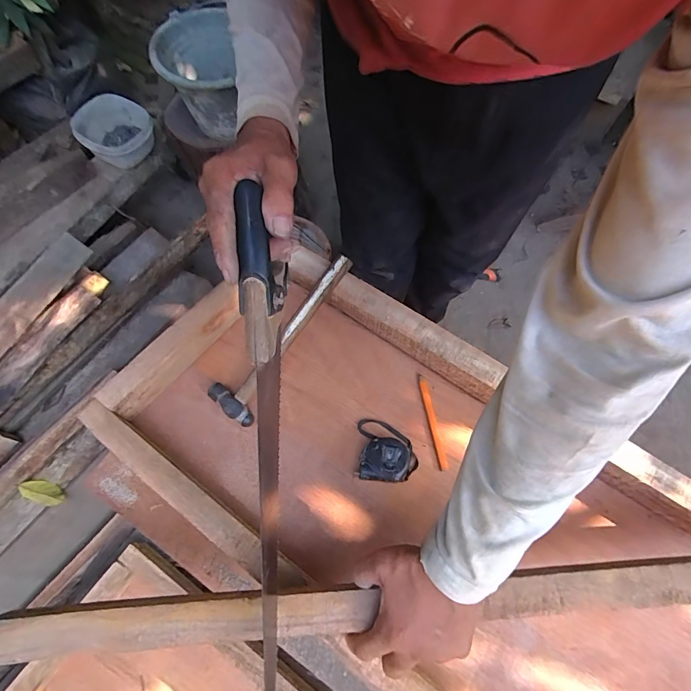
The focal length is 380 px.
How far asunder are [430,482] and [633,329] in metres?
0.366

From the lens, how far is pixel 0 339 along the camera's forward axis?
0.765 m

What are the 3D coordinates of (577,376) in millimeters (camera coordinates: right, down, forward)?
(158, 22, 255)

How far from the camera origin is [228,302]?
58.6 cm

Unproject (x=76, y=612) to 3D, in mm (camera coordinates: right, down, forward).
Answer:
(-255, 254, 352)

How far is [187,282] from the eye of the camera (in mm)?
1041

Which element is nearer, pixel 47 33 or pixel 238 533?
pixel 238 533

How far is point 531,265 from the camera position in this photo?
3.970 ft

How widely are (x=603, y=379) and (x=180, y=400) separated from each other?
1.717 feet

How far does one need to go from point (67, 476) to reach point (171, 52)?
0.931 m

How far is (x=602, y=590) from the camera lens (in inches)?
14.58

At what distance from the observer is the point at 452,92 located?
0.428 meters

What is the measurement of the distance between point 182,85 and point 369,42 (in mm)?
534

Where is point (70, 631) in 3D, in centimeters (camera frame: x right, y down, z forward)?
(-25.5, 26.6, 34.4)

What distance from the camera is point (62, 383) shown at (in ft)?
2.918

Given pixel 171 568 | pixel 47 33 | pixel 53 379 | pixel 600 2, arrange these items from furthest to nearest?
pixel 47 33, pixel 53 379, pixel 171 568, pixel 600 2

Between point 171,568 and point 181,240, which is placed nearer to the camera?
point 171,568

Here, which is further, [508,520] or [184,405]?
[184,405]

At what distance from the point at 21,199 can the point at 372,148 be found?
0.847 m

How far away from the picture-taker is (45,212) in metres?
0.946

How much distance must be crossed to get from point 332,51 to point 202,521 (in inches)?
24.09

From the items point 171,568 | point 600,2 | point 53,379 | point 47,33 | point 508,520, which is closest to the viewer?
point 600,2

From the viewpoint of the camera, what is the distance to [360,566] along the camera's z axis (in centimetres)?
36.3
